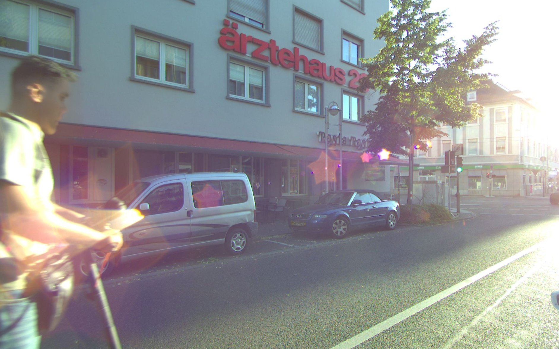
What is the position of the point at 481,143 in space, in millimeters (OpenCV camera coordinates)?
(25629, -3733, 36920)

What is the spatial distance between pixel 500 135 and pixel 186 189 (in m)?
42.5

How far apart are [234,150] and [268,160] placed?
3.34 m

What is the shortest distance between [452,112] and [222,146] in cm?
848

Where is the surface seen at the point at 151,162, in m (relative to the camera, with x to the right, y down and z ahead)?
(-4.19, -0.39, 9.60)

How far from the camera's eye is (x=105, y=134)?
7.62 metres

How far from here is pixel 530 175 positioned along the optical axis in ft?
129

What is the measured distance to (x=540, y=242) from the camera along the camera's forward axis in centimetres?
712

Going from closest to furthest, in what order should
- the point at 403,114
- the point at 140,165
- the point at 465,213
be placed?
the point at 140,165
the point at 403,114
the point at 465,213

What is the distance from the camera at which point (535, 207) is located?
16.5 metres

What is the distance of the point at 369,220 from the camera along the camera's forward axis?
914 cm

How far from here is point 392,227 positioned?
986 cm

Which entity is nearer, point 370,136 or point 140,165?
point 140,165

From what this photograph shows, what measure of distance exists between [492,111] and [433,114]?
33048 millimetres

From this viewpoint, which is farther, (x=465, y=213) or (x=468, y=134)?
(x=468, y=134)

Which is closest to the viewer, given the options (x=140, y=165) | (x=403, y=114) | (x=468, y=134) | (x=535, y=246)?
(x=535, y=246)

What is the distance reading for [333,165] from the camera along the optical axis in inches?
606

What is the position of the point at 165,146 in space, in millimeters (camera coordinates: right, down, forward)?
(-3104, -726, 8000)

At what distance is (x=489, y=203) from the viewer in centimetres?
1986

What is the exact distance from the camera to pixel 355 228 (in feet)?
32.0

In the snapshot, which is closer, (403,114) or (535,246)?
(535,246)

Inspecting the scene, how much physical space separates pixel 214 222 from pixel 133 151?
489 centimetres

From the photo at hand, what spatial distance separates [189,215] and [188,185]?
22.6 inches
